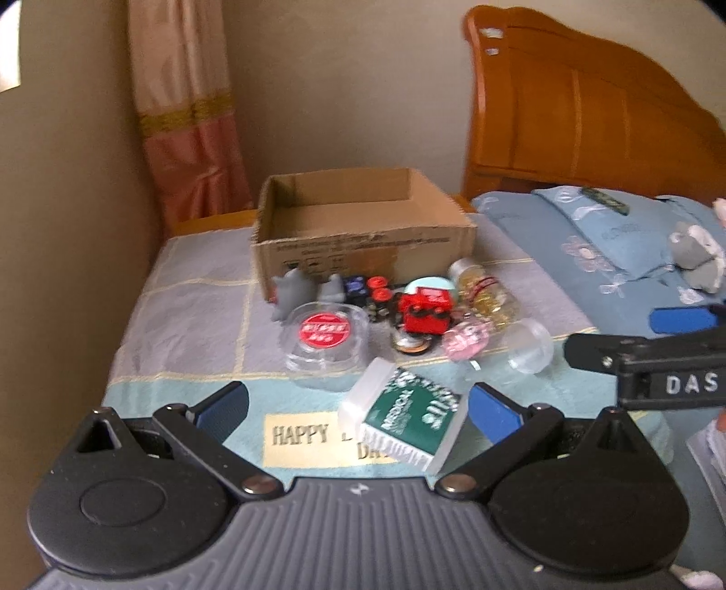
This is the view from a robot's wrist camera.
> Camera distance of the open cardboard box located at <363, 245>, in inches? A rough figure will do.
14 in.
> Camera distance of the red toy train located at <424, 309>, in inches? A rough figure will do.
12 in.
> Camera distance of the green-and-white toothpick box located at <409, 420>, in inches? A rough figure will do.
9 in.
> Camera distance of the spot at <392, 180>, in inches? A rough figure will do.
22 in.
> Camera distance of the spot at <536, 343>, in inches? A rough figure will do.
11 in.
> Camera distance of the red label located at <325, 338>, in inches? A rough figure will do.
11 in.
